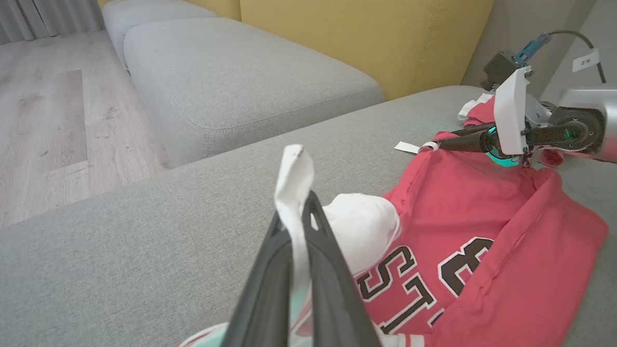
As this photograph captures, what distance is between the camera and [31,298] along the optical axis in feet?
0.62

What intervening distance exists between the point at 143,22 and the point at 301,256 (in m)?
1.58

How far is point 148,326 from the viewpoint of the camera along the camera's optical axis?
0.18 metres

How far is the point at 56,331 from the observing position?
17.2cm

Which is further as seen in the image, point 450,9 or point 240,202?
point 450,9

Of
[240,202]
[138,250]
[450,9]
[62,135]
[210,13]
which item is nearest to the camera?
[138,250]

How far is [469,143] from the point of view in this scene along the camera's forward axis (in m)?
0.33

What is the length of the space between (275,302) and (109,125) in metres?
1.38

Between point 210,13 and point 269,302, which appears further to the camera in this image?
point 210,13

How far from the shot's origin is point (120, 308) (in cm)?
18.7

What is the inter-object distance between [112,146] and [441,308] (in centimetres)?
120.0

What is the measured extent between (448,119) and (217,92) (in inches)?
18.59

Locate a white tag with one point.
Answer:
[585, 62]

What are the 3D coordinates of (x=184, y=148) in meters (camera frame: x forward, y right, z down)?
(0.527, -0.263, -0.053)

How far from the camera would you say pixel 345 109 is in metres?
0.64

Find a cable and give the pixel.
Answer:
(569,32)

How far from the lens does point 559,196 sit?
283 millimetres

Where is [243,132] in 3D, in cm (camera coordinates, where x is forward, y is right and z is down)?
(50.7, -13.1, -8.3)

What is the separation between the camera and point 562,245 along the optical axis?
249 millimetres
